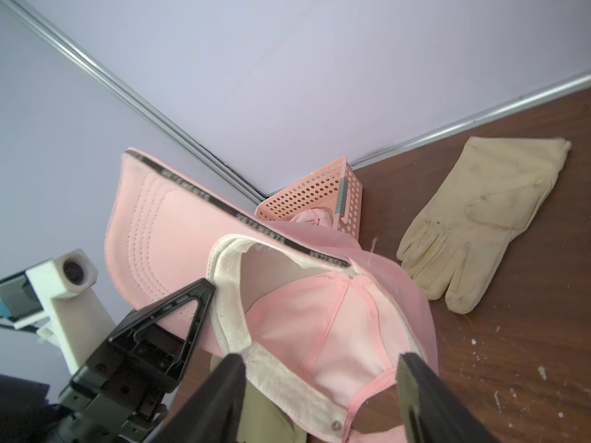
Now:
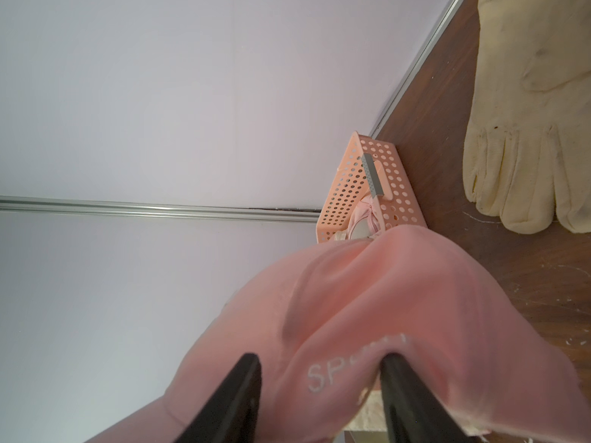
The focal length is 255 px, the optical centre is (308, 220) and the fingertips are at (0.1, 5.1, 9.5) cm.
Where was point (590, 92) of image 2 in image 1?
[494, 237]
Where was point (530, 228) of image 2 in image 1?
[427, 294]
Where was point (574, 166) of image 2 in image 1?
[468, 272]
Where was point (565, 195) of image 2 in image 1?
[455, 286]
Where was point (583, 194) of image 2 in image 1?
[465, 290]
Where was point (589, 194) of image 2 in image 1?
[467, 291]
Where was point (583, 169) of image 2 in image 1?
[471, 276]
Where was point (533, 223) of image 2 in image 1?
[430, 293]
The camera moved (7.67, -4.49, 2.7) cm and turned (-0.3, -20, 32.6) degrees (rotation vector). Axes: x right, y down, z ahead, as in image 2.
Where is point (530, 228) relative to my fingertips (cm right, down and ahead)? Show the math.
Match in image 1: (427, 294)
Lens distortion: small, but non-square pixels can throw off triangulation
Estimated depth ≈ 22.8 cm
Right of the camera = (x - centre x) * depth / focal length = (530 - 308) * 22.8 / 255 = 19.8 cm
Down from the camera = (y - centre y) * depth / focal length = (228 - 220) * 22.8 / 255 = 0.7 cm
From the fingertips = (right, down, depth) - fingertips = (19.8, 0.7, 22.8) - (0.1, 5.1, 9.5) = (19.7, -4.4, 13.3) cm
Is that point where the fingertips would close? no
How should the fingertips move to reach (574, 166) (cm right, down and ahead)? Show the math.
Match in image 1: (468, 272)
Lens distortion: small, but non-square pixels can throw off triangulation
Estimated depth ≈ 19.7 cm
Right of the camera ≈ 20.7 cm
Down from the camera ≈ -3.9 cm
From the fingertips = (right, down, depth) - fingertips = (20.7, -3.9, 19.7) - (0.1, 5.1, 9.5) = (20.6, -9.0, 10.2) cm
Is that point where the fingertips would close? no
